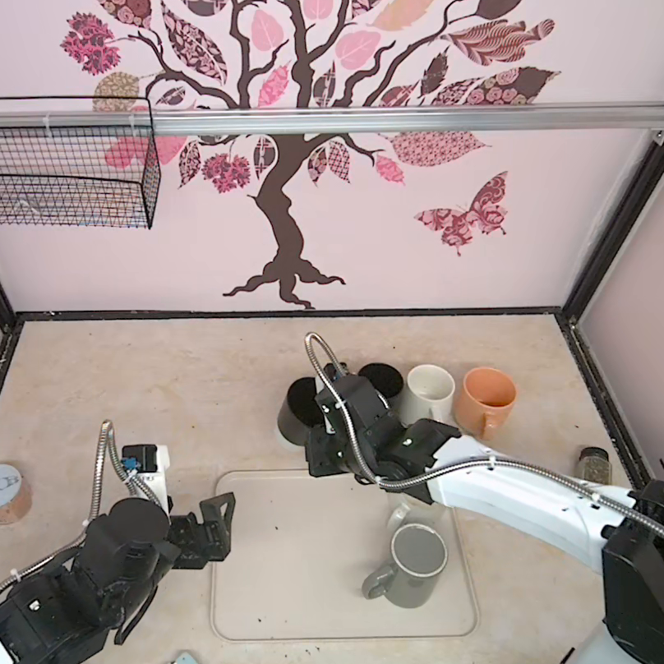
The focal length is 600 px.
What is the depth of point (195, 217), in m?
1.111
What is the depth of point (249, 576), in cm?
87.7
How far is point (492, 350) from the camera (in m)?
1.177
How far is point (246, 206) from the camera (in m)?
1.096
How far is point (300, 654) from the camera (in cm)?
82.0
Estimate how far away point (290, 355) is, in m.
1.176
